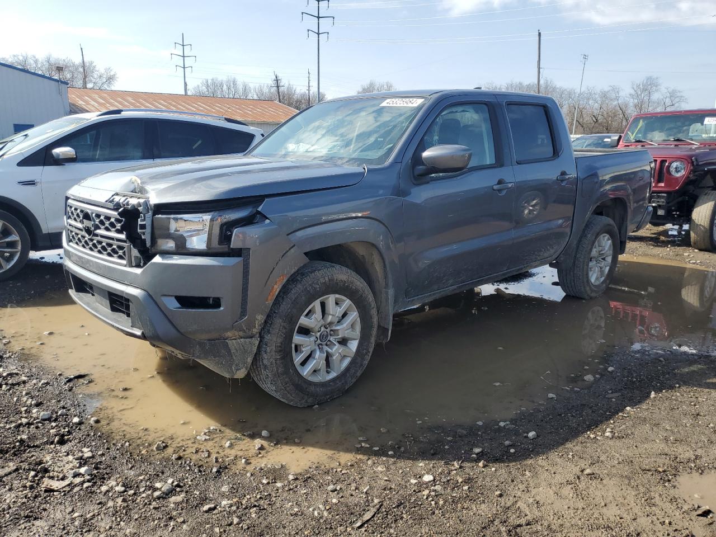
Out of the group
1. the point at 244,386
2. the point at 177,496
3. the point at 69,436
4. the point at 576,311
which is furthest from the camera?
the point at 576,311

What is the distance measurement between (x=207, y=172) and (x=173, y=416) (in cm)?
149

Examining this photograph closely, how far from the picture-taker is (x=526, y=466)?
2965 millimetres

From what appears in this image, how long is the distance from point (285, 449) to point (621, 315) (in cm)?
397

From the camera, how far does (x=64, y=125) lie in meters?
6.98

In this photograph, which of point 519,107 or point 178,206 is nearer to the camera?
point 178,206

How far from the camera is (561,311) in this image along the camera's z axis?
5.70 metres

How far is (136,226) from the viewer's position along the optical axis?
3.18 m

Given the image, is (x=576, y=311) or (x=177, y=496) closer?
(x=177, y=496)

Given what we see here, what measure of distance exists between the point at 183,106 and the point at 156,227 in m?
32.0

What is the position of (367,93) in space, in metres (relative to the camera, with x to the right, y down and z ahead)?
(0.08, -1.46, 4.70)

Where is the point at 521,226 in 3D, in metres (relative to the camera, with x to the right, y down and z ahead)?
(1.40, -0.36, 4.81)

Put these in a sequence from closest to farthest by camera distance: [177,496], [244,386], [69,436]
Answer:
[177,496], [69,436], [244,386]

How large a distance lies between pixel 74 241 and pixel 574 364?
3755 millimetres

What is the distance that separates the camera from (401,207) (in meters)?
3.78

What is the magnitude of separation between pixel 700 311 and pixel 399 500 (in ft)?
15.2

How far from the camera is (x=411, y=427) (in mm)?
3352

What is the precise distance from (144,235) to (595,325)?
13.5 ft

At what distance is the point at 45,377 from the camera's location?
3.90m

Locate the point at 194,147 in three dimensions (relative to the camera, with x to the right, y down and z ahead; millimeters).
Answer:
(-2130, -1582, 7367)

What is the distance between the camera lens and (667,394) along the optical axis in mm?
3871

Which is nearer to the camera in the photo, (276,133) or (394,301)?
(394,301)

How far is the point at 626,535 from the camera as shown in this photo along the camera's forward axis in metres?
2.45
